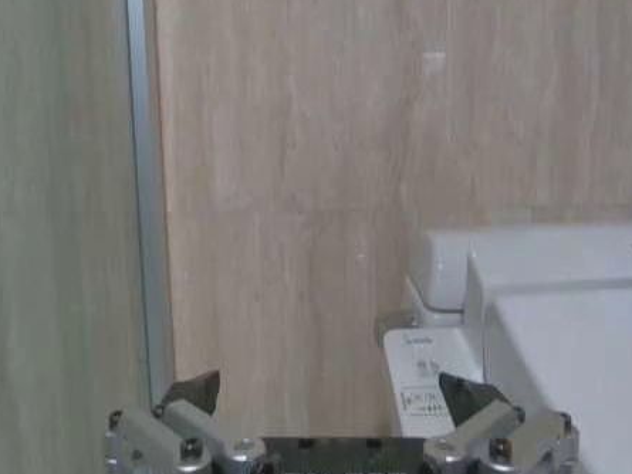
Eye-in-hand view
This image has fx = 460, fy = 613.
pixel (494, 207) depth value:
73.6 centimetres
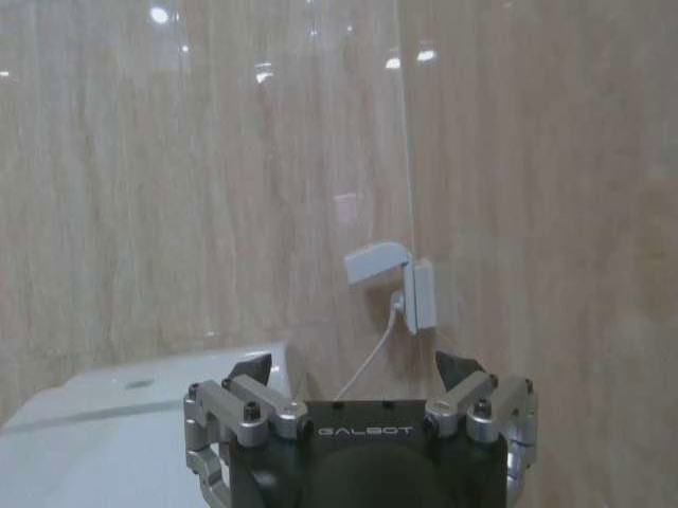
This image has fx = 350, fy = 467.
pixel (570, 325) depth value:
24.4 centimetres
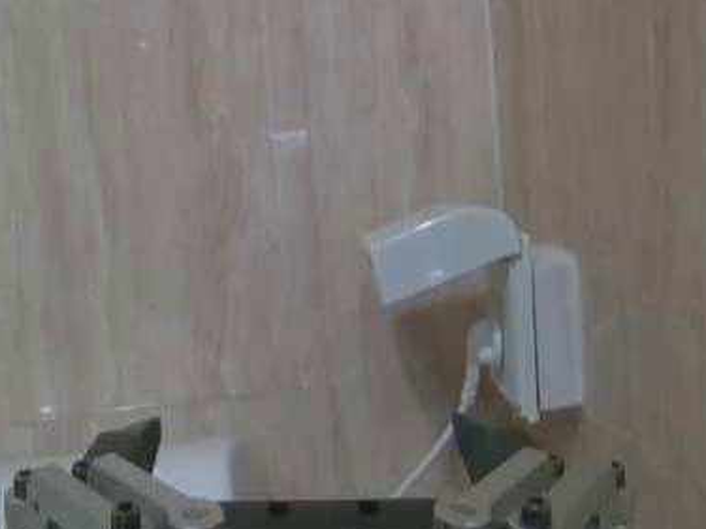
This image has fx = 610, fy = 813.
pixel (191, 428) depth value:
60.5 centimetres
